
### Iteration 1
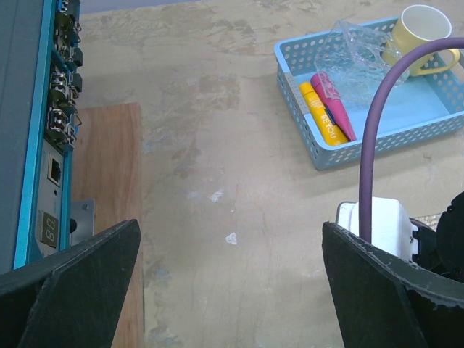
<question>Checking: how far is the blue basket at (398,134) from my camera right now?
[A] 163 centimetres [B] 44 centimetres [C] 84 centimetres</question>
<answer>[B]</answer>
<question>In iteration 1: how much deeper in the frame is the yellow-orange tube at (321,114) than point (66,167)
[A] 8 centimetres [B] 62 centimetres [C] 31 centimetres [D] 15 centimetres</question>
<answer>[C]</answer>

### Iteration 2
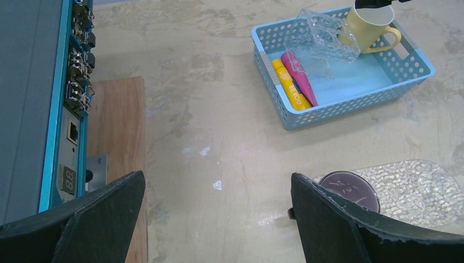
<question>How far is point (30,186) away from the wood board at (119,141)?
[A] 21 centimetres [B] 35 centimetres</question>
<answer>[B]</answer>

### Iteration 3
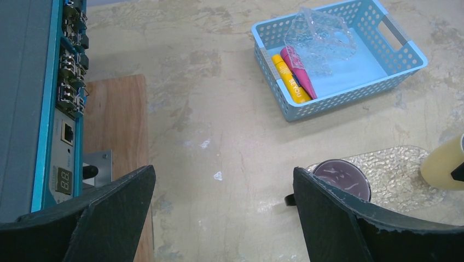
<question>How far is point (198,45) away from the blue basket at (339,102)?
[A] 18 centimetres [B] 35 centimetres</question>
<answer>[B]</answer>
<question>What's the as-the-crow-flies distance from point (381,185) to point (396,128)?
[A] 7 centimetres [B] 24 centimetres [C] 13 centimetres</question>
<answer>[C]</answer>
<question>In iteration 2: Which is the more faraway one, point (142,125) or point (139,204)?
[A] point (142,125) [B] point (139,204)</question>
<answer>[A]</answer>
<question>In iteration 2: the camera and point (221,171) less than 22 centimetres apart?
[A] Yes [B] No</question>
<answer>[B]</answer>

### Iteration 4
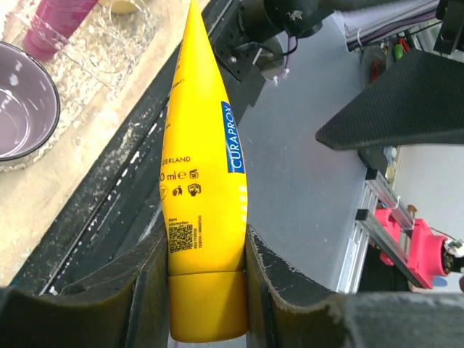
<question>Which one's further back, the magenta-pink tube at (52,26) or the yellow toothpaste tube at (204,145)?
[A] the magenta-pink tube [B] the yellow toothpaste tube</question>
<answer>[A]</answer>
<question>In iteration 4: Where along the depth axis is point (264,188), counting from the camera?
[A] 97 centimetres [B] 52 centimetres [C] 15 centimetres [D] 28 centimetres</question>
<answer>[B]</answer>
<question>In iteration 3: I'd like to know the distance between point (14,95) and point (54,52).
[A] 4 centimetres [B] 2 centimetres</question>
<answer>[A]</answer>
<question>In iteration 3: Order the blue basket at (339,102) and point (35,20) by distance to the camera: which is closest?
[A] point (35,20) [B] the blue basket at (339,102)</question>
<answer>[A]</answer>
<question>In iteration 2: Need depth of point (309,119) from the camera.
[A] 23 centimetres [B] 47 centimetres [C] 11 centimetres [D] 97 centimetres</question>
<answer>[B]</answer>
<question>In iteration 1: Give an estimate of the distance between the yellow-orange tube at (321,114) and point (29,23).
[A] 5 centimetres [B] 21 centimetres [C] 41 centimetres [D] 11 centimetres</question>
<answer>[C]</answer>
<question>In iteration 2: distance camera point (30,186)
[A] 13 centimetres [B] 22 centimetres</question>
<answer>[A]</answer>
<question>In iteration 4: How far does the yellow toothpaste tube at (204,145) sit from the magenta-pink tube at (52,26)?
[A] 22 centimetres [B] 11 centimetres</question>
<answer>[A]</answer>
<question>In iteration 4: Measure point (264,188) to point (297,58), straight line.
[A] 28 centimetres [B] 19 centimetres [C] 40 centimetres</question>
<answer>[A]</answer>
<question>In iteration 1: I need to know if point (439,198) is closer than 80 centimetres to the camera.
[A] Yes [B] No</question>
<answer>[A]</answer>
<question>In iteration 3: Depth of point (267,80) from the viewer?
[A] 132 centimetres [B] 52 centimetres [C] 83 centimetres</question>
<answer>[B]</answer>
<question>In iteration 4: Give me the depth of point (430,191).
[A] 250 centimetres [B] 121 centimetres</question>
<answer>[A]</answer>
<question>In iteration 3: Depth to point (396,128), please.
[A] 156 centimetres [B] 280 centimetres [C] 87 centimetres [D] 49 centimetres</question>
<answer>[D]</answer>
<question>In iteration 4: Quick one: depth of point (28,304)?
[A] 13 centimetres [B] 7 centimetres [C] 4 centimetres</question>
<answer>[C]</answer>
